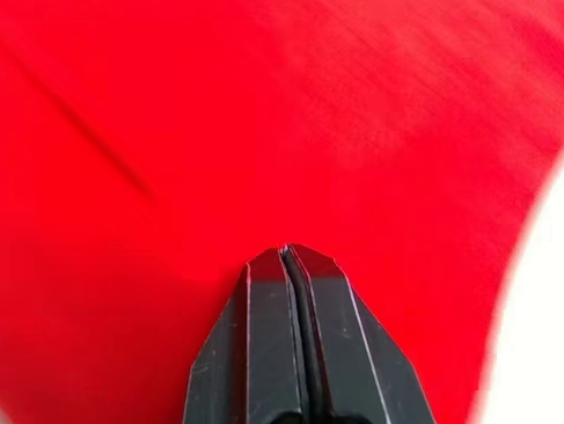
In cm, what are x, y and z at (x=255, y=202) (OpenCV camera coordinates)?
(-0.6, -0.2, 10.2)

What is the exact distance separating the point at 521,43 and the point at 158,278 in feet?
0.44

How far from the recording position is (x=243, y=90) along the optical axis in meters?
0.11

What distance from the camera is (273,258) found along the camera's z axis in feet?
0.28

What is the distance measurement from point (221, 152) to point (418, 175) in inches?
1.93

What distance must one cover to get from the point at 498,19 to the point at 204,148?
112mm

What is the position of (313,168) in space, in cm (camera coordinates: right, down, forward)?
(0.7, -1.0, 10.8)

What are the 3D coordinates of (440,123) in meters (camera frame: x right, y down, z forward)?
(0.042, -0.023, 0.123)

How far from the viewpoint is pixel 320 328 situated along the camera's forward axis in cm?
6.5

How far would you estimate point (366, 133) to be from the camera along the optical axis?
116 millimetres

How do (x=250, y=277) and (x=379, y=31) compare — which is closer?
(x=250, y=277)

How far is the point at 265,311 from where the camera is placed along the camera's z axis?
0.235 feet

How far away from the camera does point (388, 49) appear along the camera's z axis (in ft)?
0.43

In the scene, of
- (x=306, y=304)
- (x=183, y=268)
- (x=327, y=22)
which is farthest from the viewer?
(x=327, y=22)

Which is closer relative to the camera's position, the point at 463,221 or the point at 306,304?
the point at 306,304

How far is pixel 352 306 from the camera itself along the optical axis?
6.7cm

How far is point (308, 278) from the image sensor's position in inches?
2.82

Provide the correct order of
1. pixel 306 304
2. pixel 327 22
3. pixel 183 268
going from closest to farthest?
pixel 306 304 → pixel 183 268 → pixel 327 22

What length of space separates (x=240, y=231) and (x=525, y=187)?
0.08 metres

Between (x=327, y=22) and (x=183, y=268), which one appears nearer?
(x=183, y=268)

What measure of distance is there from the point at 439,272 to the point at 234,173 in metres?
0.05

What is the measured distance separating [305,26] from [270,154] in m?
0.05

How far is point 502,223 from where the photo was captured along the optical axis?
0.12 m
